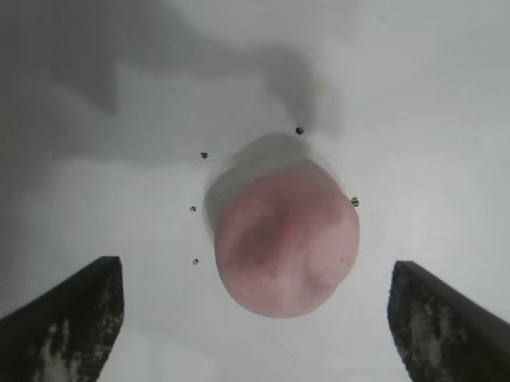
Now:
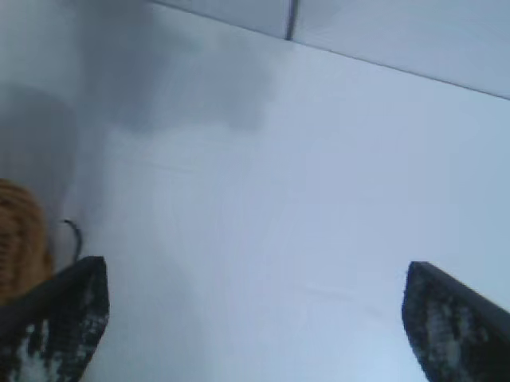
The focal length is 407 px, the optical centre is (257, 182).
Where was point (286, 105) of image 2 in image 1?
out of view
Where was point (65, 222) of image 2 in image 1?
out of view
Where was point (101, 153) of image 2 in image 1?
out of view
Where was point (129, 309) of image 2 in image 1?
out of view
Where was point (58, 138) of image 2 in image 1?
out of view
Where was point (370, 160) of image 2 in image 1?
out of view
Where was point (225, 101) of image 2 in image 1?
out of view
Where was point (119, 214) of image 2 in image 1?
out of view
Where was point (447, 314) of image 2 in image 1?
on the gripper
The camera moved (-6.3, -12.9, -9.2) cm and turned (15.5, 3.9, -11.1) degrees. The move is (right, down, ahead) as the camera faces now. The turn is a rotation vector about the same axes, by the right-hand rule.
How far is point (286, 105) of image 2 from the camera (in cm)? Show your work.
In image 1: out of view, so can't triangulate
Depth ≈ 30.0 cm
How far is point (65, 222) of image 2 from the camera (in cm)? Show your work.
In image 1: out of view, so can't triangulate
Depth ≈ 29.4 cm
